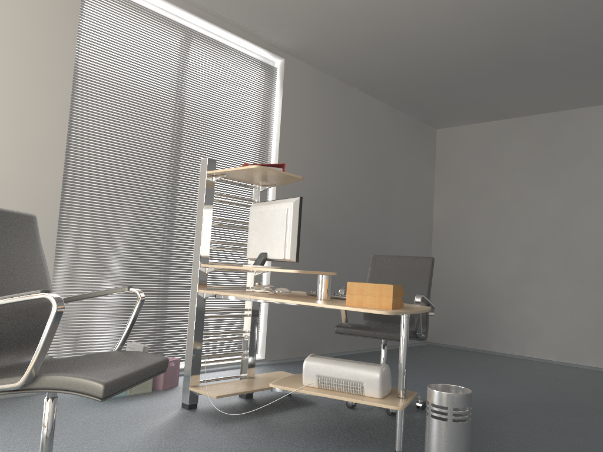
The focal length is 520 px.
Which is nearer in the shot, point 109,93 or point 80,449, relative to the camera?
point 80,449

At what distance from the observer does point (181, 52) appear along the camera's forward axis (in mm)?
4285

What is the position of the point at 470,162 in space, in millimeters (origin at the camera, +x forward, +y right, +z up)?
(6984, 2264, 847)

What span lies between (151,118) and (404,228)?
12.3 ft

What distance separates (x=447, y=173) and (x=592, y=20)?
3.22m

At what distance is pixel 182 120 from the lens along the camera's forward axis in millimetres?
4291

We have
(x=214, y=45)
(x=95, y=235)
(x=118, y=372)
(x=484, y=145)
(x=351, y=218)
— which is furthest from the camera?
(x=484, y=145)

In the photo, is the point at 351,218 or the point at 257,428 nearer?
the point at 257,428

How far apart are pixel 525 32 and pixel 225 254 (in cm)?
317

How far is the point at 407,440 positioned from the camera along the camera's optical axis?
2854 millimetres

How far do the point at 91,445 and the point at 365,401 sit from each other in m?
1.32

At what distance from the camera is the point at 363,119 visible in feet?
19.9

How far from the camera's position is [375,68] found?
534 cm

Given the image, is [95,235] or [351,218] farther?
[351,218]

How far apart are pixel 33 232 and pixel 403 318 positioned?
5.72ft

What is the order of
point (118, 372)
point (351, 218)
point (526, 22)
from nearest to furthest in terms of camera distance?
point (118, 372) < point (526, 22) < point (351, 218)

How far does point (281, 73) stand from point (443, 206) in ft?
10.6

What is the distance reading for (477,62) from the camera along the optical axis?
5.03m

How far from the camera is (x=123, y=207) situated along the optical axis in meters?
3.88

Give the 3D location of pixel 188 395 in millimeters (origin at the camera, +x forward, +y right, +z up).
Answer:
(3189, -689, -1038)

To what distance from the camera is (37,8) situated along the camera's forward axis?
3.37 m

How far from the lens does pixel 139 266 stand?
3.97m

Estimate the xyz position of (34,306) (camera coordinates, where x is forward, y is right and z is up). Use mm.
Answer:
(1918, -981, -295)
